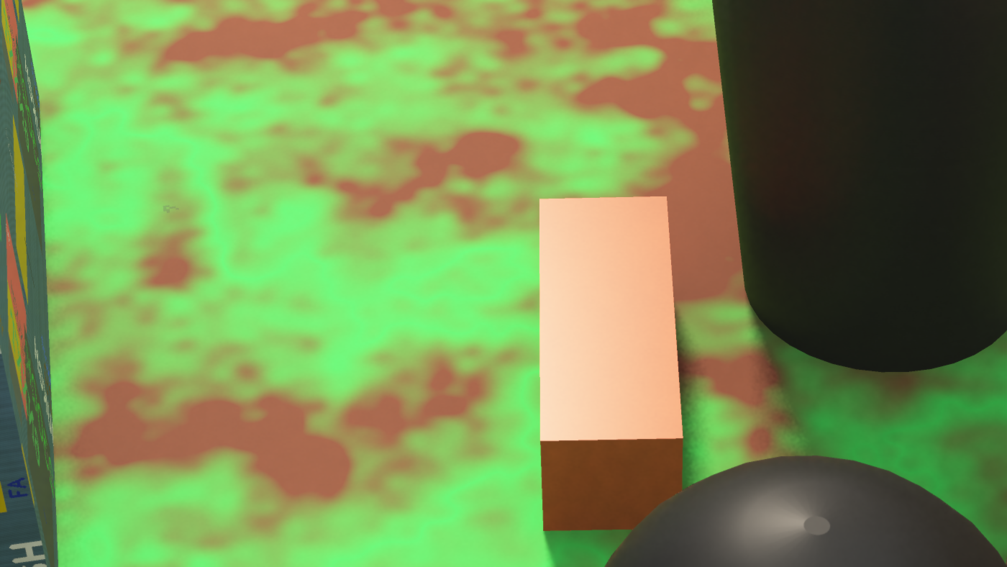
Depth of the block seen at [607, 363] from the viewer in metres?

Around 0.427 metres.

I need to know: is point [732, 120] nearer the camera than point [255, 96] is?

Yes

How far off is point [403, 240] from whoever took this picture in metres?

0.488 metres from the camera.

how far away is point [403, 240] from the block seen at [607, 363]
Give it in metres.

I'd say 0.075 metres.

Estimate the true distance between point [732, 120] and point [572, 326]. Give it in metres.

About 0.046 metres apart.

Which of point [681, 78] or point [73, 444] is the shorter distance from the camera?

Point [73, 444], it seems.

